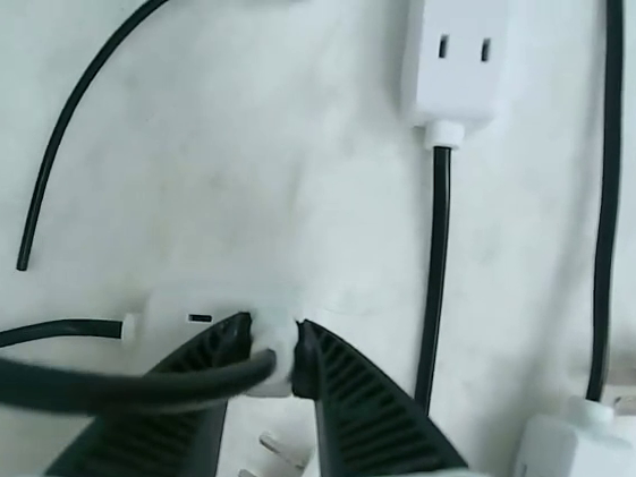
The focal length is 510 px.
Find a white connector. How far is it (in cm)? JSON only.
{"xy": [454, 62], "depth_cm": 14.3}
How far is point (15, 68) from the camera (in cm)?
18.2
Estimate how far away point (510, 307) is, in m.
0.158
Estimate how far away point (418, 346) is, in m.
0.159
